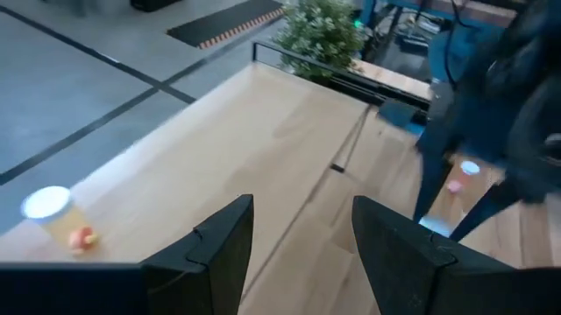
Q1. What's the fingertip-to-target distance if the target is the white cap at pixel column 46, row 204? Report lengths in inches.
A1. approximately 7.5 inches

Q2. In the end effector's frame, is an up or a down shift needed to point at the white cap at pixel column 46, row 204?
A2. down

